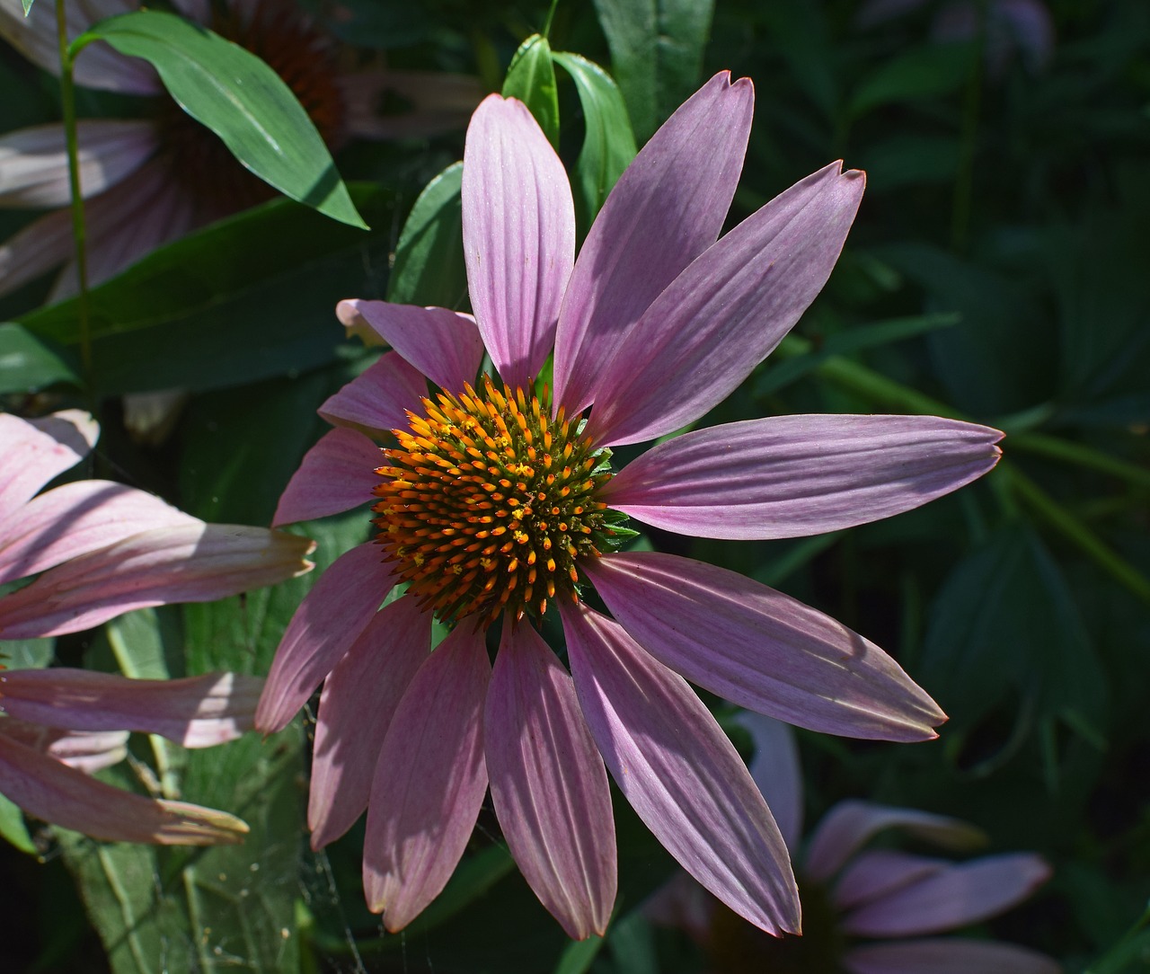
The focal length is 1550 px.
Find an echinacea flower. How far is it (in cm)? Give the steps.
Position in the image: (561, 528)
Opposite edges: (394, 928), (712, 79)
Apparent size = √((712 − 394)² + (928 − 79)²) = 907 px
Actual size ≈ 10.2 cm
Depth = focal length × actual size / apparent size = 1550 × 10.2 / 907 = 17.4 cm
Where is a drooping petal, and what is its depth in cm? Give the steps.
Position in the image: (800, 473)
Opposite edges: (603, 494), (999, 453)
Apparent size = √((999 − 603)² + (494 − 453)²) = 398 px
Actual size ≈ 4.2 cm
Depth = focal length × actual size / apparent size = 1550 × 4.2 / 398 = 16.4 cm
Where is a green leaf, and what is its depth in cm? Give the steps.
Position in the image: (228, 300)
Opposite edges: (41, 338), (386, 249)
Apparent size = √((386 − 41)² + (338 − 249)²) = 356 px
Actual size ≈ 5.0 cm
Depth = focal length × actual size / apparent size = 1550 × 5.0 / 356 = 21.8 cm
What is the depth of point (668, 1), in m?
0.20
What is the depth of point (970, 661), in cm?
26.4
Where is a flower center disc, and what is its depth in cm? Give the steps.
Position in the image: (490, 504)
Opposite edges: (448, 616), (545, 391)
Apparent size = √((545 − 448)² + (616 − 391)²) = 245 px
Actual size ≈ 2.9 cm
Depth = focal length × actual size / apparent size = 1550 × 2.9 / 245 = 18.3 cm
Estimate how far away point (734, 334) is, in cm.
16.8
